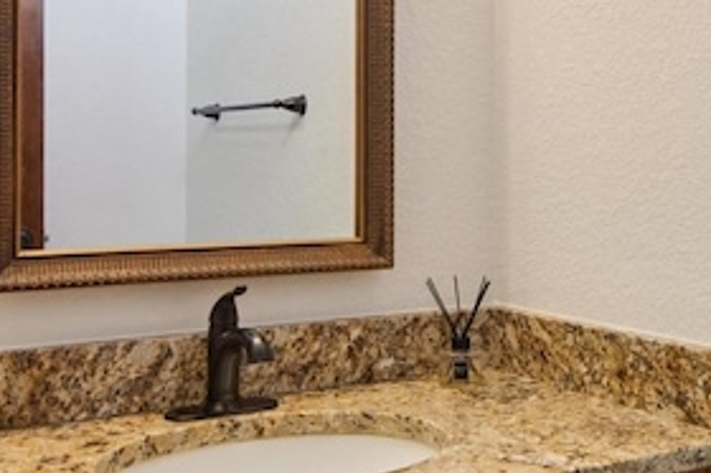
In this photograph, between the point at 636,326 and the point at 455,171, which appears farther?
the point at 455,171

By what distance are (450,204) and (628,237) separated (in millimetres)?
368

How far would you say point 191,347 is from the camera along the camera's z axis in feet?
4.92

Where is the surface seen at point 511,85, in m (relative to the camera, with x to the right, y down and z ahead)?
(0.28, -0.27, 1.69)

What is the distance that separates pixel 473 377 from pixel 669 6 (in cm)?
69

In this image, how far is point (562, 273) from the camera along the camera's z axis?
5.24 feet

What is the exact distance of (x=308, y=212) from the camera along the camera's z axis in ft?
5.25

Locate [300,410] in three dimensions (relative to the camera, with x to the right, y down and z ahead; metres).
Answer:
(-0.08, 0.25, 1.47)

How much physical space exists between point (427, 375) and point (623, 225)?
44cm

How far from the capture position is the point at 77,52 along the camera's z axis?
142cm

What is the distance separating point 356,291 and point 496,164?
1.13ft

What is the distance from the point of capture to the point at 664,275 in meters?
1.39

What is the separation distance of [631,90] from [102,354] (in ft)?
2.82

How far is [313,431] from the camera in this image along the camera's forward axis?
4.76 feet

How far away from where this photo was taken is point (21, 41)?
4.52 feet

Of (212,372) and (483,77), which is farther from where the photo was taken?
(483,77)

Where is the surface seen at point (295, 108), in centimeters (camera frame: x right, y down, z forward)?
(-9, -21, 159)

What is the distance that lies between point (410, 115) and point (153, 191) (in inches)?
17.9

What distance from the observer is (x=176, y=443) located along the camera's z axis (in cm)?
138

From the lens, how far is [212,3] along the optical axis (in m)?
1.51

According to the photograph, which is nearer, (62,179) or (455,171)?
(62,179)
